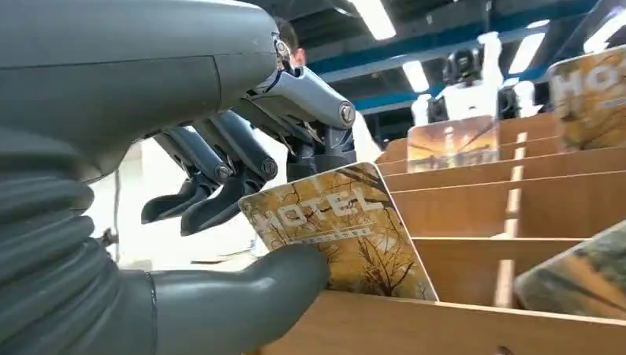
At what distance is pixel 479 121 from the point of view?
0.188 meters

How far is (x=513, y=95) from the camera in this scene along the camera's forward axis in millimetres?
1986

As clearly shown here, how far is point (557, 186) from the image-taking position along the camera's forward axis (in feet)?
0.415

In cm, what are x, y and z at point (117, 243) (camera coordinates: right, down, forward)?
(-33.1, 11.2, 58.4)

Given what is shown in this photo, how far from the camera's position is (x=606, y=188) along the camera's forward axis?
0.119 metres

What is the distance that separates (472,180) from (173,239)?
19.84 inches

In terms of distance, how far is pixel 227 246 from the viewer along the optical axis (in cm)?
66.0

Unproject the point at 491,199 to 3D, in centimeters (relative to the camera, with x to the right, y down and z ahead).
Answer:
(7.3, 0.9, 13.8)

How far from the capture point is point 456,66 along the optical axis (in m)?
2.195

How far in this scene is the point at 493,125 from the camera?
0.184 meters

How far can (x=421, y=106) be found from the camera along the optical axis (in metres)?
2.051

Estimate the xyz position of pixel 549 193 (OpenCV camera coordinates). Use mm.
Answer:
(91, 6, 128)

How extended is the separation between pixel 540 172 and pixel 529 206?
0.025 metres

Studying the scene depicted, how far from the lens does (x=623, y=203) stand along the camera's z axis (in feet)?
0.385

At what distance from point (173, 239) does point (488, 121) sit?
0.503 metres

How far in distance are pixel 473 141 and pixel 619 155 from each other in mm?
63
